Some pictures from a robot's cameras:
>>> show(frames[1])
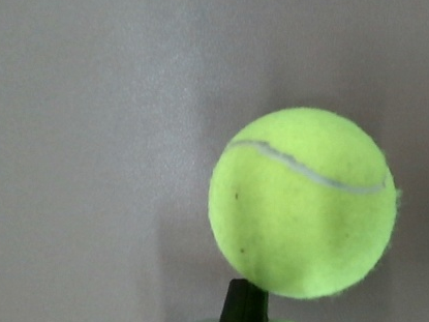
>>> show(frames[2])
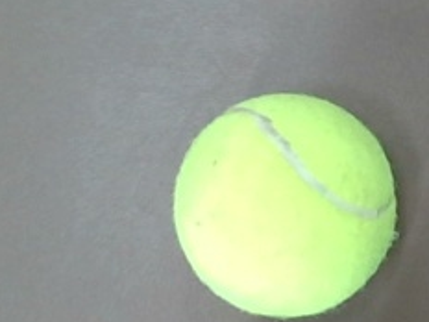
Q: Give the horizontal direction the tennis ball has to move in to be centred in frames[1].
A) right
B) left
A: B
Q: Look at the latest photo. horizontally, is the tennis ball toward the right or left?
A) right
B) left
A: A
